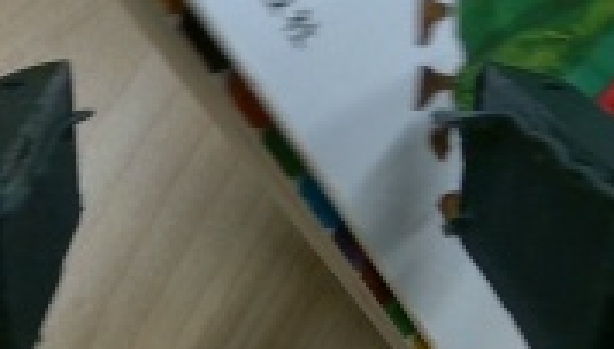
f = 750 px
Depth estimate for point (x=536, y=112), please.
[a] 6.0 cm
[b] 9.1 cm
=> b
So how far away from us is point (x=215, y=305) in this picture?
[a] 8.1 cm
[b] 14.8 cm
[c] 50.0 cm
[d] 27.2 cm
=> b
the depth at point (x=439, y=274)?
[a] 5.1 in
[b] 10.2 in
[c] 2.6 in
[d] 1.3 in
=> a
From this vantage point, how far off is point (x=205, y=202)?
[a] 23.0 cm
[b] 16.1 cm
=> b
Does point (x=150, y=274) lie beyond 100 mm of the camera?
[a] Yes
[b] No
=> a
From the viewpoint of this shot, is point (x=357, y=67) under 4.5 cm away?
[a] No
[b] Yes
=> a
